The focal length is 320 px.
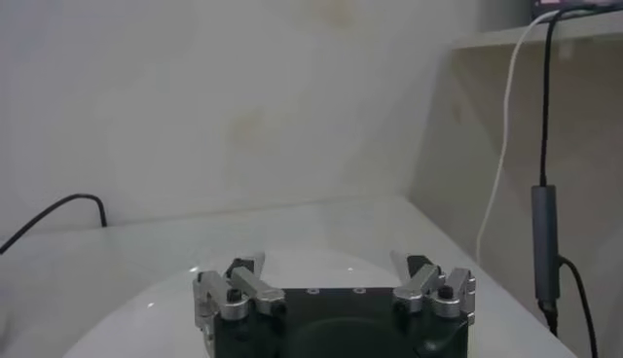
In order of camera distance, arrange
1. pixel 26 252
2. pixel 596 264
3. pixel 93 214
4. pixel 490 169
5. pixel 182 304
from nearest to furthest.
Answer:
pixel 182 304, pixel 26 252, pixel 93 214, pixel 490 169, pixel 596 264

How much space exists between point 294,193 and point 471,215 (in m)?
0.36

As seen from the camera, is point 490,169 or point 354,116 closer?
point 354,116

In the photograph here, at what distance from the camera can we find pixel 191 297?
1.119 feet

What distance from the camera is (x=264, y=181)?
56.0cm

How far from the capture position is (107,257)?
0.45 metres

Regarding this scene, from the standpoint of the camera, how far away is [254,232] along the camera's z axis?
492 mm

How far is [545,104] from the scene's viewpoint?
348 millimetres

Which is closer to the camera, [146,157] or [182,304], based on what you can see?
[182,304]

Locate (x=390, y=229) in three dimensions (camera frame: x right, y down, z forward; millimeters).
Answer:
(115, 66, 481)

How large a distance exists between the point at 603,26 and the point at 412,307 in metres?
0.33

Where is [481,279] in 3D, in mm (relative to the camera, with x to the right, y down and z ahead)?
(187, 106, 355)

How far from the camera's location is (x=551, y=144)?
0.59 metres

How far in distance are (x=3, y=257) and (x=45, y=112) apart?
0.22 metres

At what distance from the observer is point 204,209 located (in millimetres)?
560

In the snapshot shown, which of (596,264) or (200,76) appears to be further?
(596,264)

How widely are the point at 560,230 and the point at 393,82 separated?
1.564ft

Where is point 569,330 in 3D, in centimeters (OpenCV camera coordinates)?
(59.1, 33.6, 73.3)

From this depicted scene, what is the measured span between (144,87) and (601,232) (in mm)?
911

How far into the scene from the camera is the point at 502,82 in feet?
1.82

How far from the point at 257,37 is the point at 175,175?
259mm

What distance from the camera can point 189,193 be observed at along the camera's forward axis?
547 millimetres

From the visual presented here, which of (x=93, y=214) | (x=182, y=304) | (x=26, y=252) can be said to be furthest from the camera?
(x=93, y=214)
